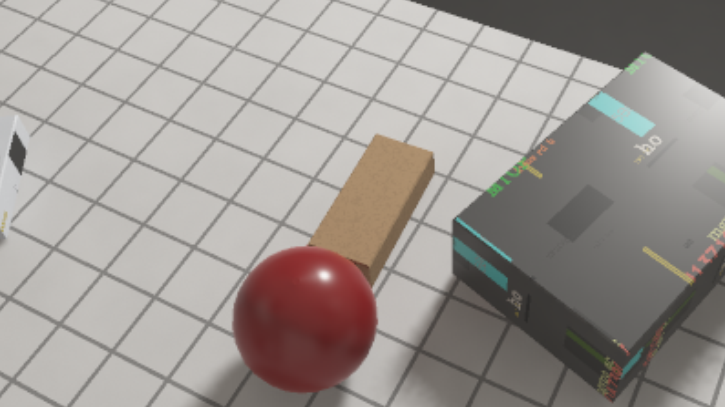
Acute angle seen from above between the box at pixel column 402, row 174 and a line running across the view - 64 degrees
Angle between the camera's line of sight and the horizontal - 54 degrees
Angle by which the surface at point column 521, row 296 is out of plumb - 0 degrees
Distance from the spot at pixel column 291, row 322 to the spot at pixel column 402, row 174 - 10.7 cm
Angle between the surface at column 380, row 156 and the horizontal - 0 degrees
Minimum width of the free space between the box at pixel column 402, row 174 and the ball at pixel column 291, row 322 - 1.0 cm
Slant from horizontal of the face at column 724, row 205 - 0 degrees
